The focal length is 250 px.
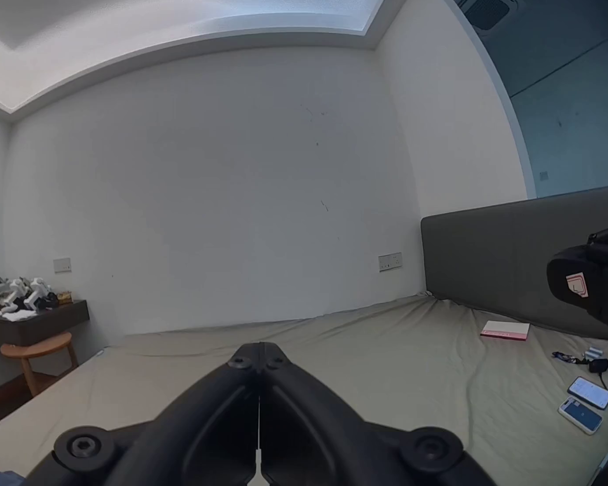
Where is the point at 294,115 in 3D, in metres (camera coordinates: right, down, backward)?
(-0.035, -0.805, -1.456)

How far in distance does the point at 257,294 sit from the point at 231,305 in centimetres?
16.8

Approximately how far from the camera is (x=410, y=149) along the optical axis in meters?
1.590

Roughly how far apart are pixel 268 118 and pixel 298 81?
1.228 ft

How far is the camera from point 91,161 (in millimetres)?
1181

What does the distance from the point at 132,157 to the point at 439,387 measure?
1.881 metres

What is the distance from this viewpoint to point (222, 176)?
1.368 m

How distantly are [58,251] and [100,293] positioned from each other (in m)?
0.470

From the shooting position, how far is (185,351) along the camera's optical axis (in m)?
1.032

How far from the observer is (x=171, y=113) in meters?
1.294

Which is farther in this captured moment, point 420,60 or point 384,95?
point 384,95

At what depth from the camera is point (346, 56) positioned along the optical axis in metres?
1.539

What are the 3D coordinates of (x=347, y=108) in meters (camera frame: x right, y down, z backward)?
(0.323, -0.896, -1.528)

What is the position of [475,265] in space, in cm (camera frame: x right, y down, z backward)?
(89.6, 11.7, -111.9)

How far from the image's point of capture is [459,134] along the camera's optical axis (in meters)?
1.134

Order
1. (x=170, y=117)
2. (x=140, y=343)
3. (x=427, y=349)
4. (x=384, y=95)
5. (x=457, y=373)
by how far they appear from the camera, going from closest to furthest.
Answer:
(x=457, y=373)
(x=427, y=349)
(x=140, y=343)
(x=170, y=117)
(x=384, y=95)

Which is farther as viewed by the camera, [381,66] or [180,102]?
[381,66]

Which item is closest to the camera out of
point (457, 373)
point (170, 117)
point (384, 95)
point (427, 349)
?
point (457, 373)

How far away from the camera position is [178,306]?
1.313 m

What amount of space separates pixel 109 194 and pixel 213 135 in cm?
77.4

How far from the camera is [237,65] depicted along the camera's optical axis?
4.516 ft

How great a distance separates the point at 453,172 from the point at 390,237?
0.566 meters

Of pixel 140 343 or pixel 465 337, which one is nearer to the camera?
pixel 465 337
